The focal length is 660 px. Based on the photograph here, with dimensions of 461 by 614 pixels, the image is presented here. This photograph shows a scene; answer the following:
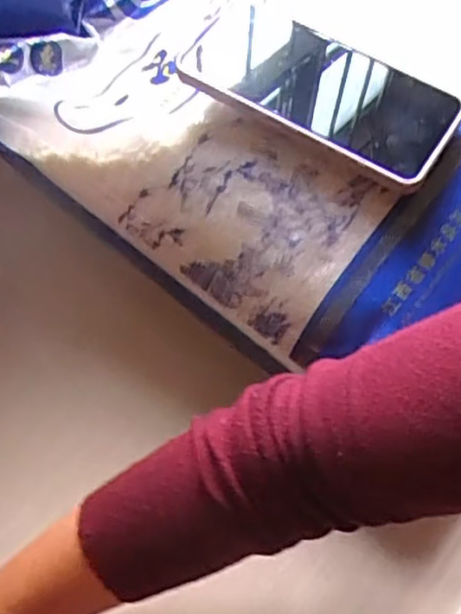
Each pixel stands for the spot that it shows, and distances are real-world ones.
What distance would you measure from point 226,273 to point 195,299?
0.130ft

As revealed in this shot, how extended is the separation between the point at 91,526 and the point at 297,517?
0.102m

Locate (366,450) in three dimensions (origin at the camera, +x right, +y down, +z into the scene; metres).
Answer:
(0.055, 0.058, 0.263)

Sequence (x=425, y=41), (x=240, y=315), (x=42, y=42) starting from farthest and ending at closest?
(x=425, y=41) > (x=42, y=42) > (x=240, y=315)

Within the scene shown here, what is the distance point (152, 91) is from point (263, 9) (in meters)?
0.379

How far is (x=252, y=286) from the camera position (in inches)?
15.74

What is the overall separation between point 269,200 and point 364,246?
6.3cm

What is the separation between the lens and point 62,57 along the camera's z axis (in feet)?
1.745

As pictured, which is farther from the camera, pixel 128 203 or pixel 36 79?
pixel 36 79

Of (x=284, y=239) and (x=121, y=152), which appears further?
(x=121, y=152)

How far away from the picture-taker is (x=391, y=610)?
390mm

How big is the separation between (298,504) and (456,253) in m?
0.170

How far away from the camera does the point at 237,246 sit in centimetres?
39.8

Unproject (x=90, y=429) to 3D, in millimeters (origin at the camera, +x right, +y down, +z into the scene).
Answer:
(-98, 87, 476)

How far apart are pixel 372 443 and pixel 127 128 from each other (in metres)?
0.262

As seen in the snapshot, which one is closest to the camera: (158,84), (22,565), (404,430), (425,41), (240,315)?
(404,430)

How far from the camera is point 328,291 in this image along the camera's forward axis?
379 mm

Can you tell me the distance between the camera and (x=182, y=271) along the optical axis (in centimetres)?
42.8

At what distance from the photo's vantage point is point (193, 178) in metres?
0.408

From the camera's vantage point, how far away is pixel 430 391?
0.785ft

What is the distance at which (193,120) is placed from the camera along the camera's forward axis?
41.6 cm

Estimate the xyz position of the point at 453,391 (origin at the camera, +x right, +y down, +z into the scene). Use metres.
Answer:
(0.080, 0.030, 0.231)

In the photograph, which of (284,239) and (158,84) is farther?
(158,84)
